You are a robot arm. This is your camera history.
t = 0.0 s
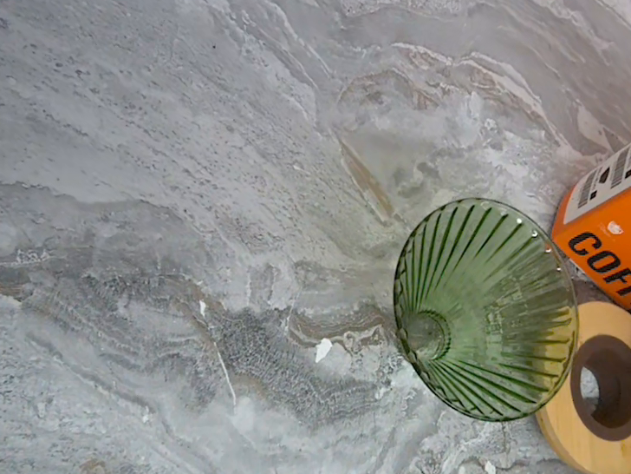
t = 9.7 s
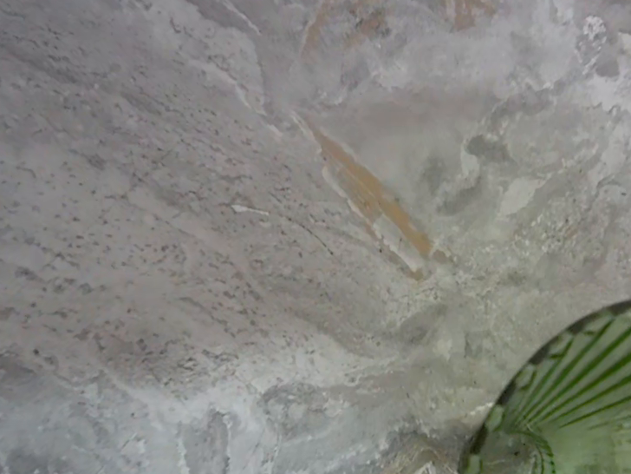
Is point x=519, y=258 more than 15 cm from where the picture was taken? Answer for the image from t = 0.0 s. yes
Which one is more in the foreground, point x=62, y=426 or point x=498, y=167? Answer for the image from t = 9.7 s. point x=62, y=426
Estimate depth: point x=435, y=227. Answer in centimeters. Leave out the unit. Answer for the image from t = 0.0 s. 26.2
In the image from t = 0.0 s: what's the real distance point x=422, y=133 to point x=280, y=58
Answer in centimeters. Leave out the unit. 9.0
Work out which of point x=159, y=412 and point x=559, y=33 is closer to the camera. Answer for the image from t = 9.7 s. point x=159, y=412
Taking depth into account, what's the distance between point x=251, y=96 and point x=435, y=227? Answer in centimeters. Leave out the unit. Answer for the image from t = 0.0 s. 13.3
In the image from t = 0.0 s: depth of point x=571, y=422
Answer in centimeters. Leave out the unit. 30.4
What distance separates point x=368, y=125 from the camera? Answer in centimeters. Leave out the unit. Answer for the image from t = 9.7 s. 18.7
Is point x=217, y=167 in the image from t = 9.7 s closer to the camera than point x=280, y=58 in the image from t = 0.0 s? yes
